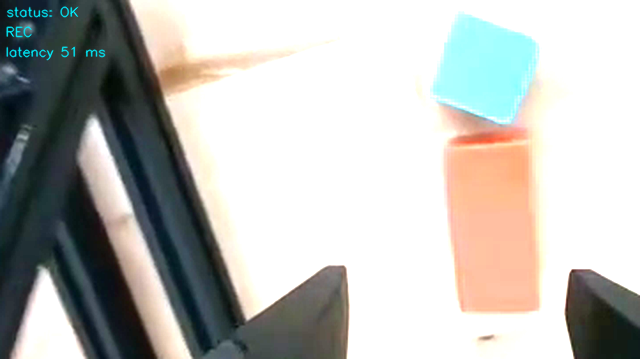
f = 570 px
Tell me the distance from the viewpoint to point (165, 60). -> 255 mm
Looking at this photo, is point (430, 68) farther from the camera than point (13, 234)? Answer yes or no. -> Yes
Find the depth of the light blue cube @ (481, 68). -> 178 mm
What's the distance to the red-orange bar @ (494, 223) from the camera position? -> 190 mm
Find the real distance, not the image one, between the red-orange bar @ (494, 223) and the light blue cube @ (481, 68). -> 53 mm
